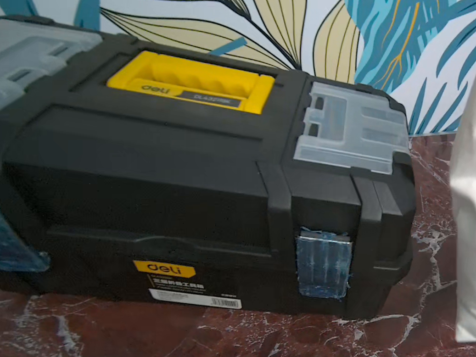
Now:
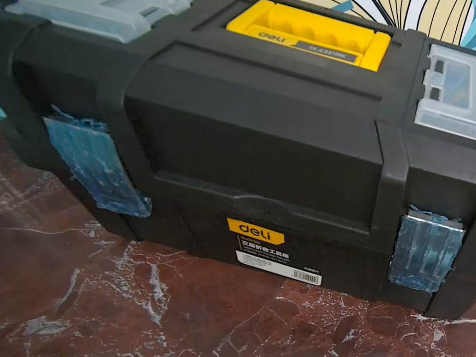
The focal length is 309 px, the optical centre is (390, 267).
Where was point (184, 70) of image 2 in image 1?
[64, 132]
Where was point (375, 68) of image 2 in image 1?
[258, 110]
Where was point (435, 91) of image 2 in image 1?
[314, 127]
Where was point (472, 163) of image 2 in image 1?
[345, 187]
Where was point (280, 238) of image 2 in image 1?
[190, 271]
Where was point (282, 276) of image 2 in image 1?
[201, 306]
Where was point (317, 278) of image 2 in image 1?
[236, 302]
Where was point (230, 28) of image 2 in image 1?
[111, 84]
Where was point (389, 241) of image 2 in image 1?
[290, 260]
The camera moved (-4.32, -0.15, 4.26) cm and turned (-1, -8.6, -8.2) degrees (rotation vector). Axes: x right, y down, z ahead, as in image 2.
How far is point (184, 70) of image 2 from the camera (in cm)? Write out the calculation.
In image 1: (64, 132)
Lens distortion: small, but non-square pixels can throw off triangulation
Depth by eye ≈ 19.6 cm
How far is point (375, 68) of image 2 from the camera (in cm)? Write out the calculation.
In image 1: (258, 110)
Lens distortion: small, but non-square pixels can throw off triangulation
Depth by eye ≈ 24.0 cm
